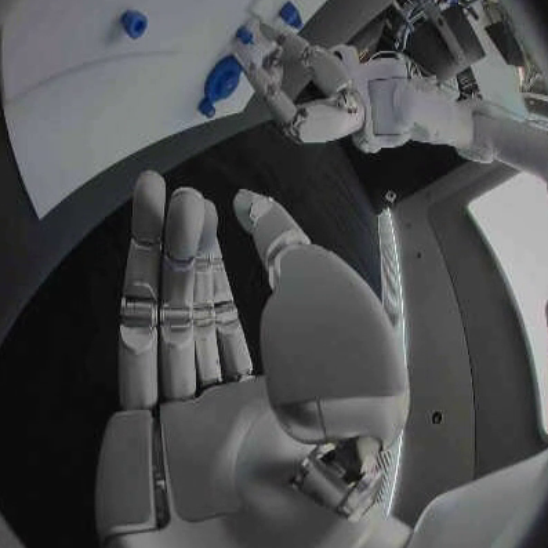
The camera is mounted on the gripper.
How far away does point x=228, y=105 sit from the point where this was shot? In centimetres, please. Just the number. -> 28.0
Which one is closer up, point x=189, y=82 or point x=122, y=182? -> point x=189, y=82
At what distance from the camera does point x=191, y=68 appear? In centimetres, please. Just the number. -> 13.6
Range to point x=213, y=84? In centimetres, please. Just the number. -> 17.7
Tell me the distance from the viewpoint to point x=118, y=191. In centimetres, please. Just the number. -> 19.4
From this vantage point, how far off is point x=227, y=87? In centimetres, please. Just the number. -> 19.1
